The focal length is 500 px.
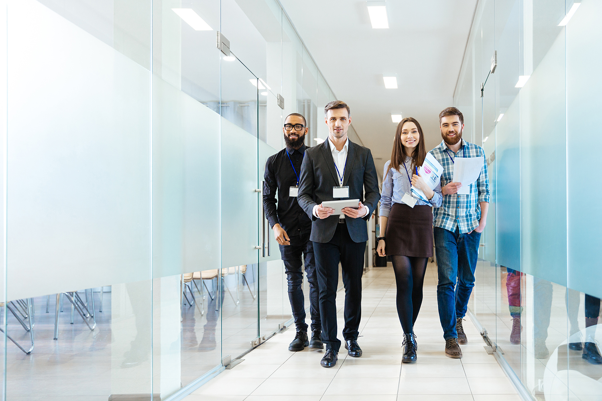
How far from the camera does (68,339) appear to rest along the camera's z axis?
1.49 metres

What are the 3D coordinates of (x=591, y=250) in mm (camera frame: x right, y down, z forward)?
(871, 148, 1484)

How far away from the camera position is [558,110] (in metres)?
1.79

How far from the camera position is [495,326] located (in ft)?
10.7

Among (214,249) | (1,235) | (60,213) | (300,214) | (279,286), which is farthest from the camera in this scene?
(279,286)

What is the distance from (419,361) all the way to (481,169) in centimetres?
130

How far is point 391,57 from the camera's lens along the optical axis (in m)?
7.07

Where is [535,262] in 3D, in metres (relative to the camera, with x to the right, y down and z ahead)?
(1.01, 0.26, 2.12)

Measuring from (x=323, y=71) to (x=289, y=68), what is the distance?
2274mm

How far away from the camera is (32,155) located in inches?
58.4

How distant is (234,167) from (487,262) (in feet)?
6.38

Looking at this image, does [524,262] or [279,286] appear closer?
[524,262]

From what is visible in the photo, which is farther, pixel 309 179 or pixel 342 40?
pixel 342 40

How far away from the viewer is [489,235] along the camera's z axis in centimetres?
346

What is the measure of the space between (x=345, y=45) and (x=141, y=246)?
16.9 ft

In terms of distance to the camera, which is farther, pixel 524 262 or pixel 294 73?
pixel 294 73

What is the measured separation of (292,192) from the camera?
11.7ft

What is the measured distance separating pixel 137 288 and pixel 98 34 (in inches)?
40.5

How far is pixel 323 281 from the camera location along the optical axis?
10.2 feet

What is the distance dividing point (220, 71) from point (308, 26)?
3.20m

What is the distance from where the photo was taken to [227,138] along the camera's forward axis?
3.30 metres

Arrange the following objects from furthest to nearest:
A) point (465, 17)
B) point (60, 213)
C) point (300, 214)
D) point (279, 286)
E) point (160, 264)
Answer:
point (465, 17), point (279, 286), point (300, 214), point (160, 264), point (60, 213)

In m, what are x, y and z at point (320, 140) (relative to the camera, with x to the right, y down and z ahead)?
(0.30, -0.92, 7.66)
